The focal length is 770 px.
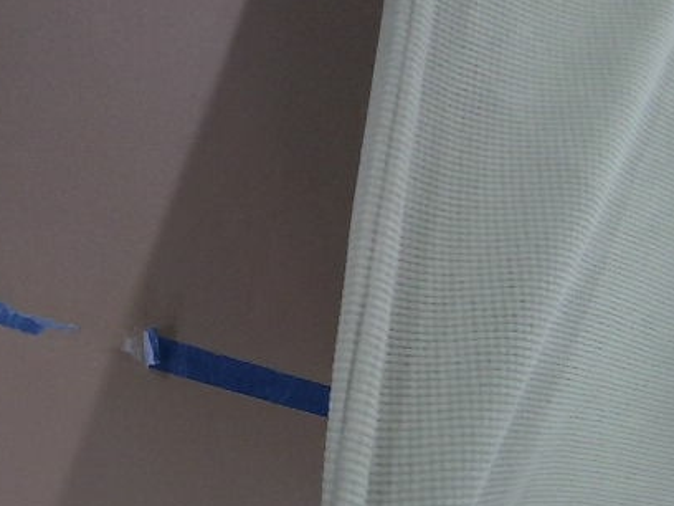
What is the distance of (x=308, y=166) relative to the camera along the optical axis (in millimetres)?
239

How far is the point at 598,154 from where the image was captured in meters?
0.25

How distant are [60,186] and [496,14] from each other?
141mm

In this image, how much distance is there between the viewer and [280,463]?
0.24m

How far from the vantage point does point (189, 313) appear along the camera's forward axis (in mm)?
228

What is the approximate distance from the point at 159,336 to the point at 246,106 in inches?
2.90

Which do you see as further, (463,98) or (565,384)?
(565,384)

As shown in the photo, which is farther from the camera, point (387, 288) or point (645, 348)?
point (645, 348)

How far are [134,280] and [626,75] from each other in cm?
16.8

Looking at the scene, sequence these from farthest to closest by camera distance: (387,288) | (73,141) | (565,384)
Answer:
(565,384), (73,141), (387,288)

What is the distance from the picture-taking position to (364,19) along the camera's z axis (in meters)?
0.24

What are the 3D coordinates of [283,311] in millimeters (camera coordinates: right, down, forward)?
(-17, 18, 238)

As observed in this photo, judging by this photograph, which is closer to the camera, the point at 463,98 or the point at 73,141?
the point at 73,141

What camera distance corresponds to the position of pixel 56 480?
217 mm

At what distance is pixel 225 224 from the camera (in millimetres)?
231

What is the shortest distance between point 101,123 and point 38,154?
0.02 meters

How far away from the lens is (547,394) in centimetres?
25.5

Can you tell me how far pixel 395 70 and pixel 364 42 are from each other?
4.5 centimetres

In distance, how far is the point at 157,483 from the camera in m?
0.23

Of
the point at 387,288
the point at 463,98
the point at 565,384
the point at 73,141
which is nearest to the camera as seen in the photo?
the point at 387,288

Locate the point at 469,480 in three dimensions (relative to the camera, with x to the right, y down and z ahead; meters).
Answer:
(0.034, 0.057, 0.194)

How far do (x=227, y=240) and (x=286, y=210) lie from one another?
0.02 metres

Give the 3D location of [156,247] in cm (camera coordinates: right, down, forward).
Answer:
(-5.4, -0.2, 22.5)
